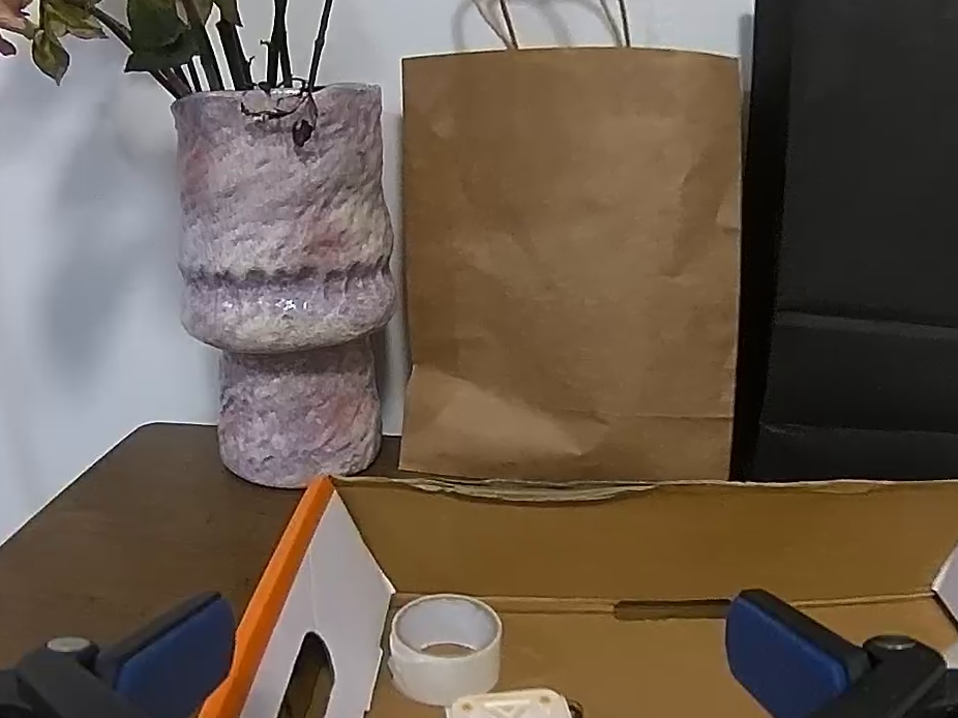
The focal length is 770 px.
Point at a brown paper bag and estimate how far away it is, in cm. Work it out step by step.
Position in the image: (569, 181)
Endpoints: (404, 197), (738, 199)
Size in pixels = sqrt((738 - 404)^2 + (199 - 197)^2) = 334 px
True size: about 20.5 cm
Distance from the camera = focal length * true size / size in pixels = 770 * 20.5 / 334 = 47.3 cm
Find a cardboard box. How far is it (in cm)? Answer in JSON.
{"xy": [609, 587], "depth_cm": 35.6}
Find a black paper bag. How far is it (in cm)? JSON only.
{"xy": [949, 148], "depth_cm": 35.0}
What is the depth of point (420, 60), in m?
0.45
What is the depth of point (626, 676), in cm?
31.6
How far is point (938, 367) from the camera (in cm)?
39.0
